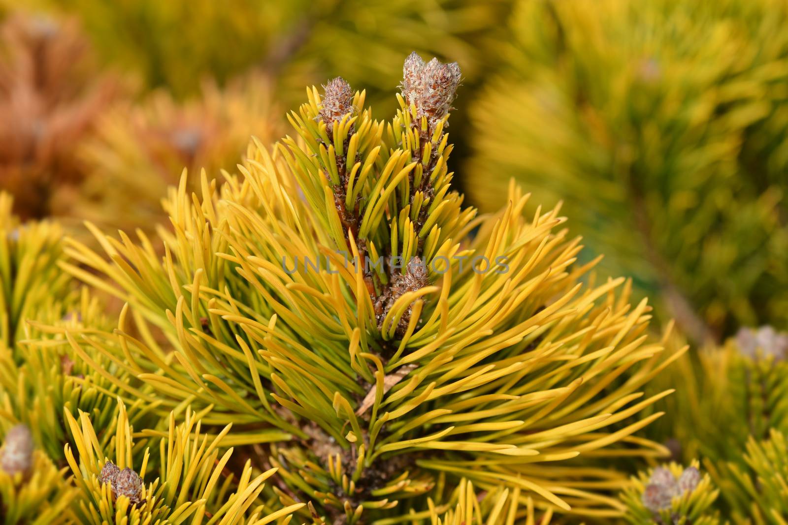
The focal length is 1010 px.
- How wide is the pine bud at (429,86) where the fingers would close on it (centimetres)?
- Somewhere near 0.9 centimetres.
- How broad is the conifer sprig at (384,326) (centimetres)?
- Somewhere near 9.6 centimetres.
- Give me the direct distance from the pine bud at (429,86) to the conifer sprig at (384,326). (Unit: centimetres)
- Roughly 3.7 centimetres in a straight line.
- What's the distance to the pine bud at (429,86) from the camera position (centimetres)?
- The depth is 14.9 centimetres.
